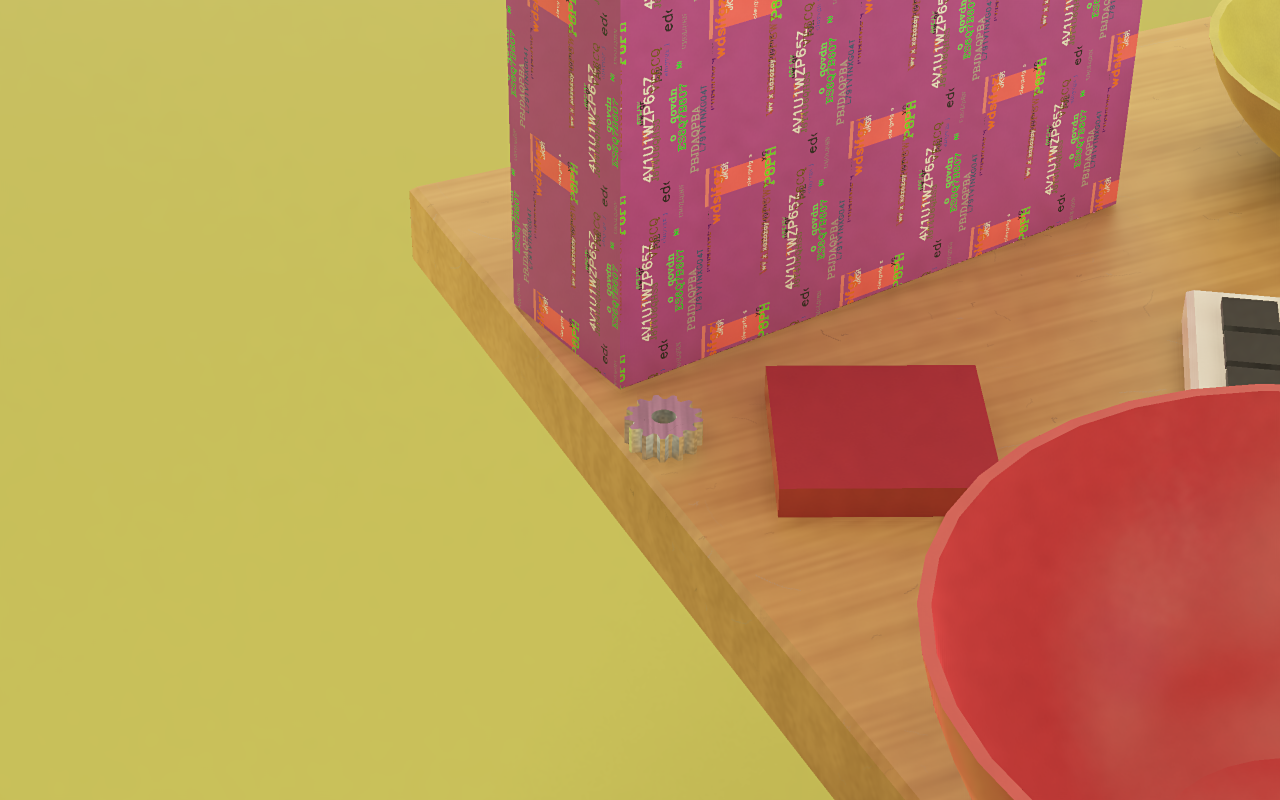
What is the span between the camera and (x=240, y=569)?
5.944ft

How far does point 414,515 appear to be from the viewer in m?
1.869

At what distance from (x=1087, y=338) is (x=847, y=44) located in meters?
0.118

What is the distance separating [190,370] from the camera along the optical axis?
80.20 inches

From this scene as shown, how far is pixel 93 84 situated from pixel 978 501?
2069 millimetres

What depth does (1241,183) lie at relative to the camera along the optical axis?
80.9 centimetres

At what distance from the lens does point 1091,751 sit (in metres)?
0.557

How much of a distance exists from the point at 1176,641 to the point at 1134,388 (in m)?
0.142

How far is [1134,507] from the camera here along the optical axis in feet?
1.888

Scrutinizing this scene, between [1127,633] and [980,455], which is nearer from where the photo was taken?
[1127,633]

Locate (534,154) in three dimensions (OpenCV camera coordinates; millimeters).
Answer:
(-30, -71, 700)

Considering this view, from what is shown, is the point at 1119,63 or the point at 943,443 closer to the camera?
the point at 943,443

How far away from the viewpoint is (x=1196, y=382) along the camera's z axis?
684mm

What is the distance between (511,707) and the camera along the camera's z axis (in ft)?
5.526

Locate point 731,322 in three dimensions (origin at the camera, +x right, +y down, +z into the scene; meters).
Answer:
(0.027, -0.023, 0.716)

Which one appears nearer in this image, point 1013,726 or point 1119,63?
point 1013,726

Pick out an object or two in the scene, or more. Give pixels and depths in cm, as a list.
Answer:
- gear (663, 428): 67.3 cm

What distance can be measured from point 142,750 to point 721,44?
1098mm
